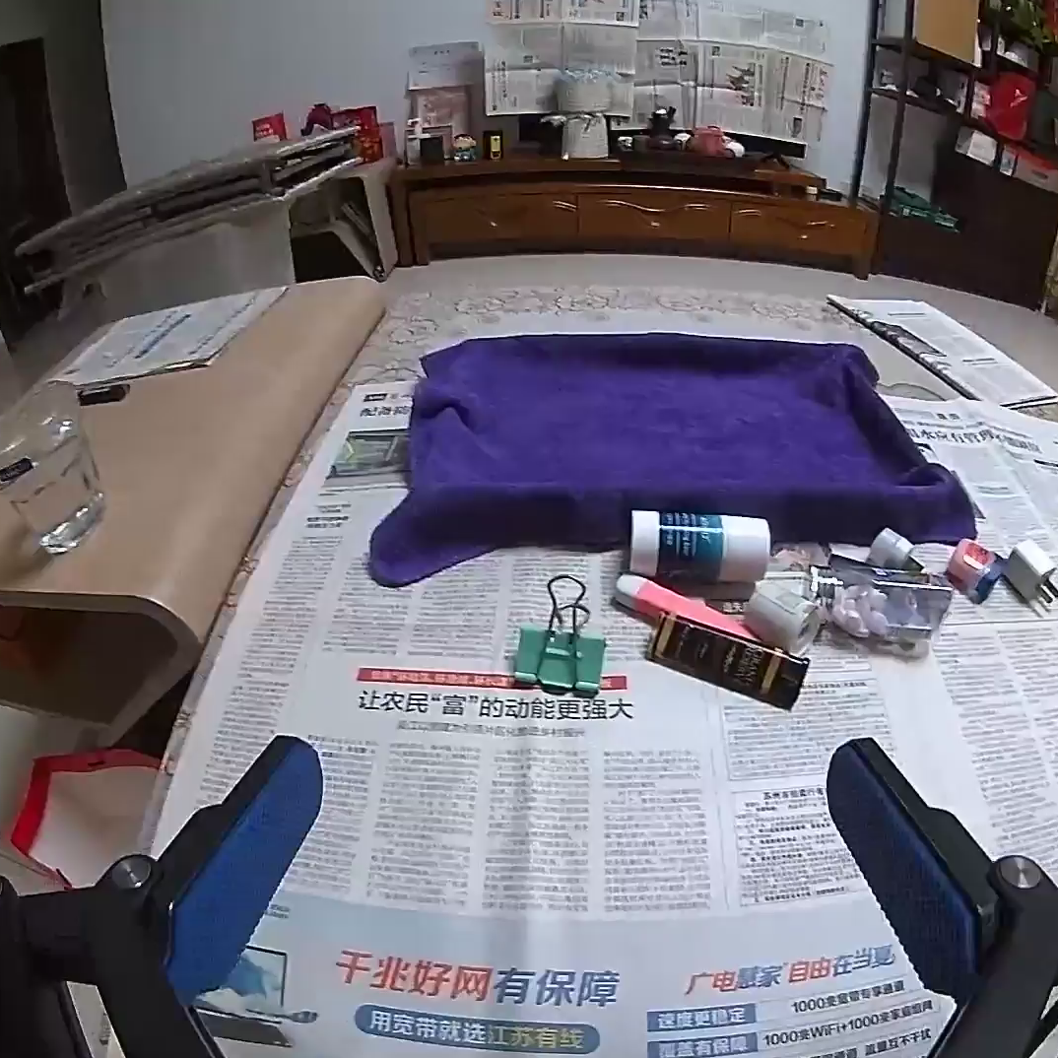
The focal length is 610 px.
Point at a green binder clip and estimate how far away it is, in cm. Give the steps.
Location: (554, 657)
Endpoints: (523, 627), (603, 639)
Apparent span = sqrt((603 - 523)^2 + (639 - 627)^2) = 81 px
True span ≈ 4.0 cm
Distance = focal length * true span / apparent span = 610 * 4.0 / 81 = 30.1 cm
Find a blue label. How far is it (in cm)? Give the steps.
Location: (691, 537)
Endpoints: (688, 579), (692, 513)
Apparent span = sqrt((692 - 688)^2 + (579 - 513)^2) = 66 px
True span ≈ 3.5 cm
Distance = focal length * true span / apparent span = 610 * 3.5 / 66 = 32.3 cm
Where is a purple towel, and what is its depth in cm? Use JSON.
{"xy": [537, 438], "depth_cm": 42.5}
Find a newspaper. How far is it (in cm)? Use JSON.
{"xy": [548, 928], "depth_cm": 20.8}
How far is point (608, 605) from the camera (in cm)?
32.4
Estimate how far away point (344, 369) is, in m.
0.519
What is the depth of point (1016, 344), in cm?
172.4
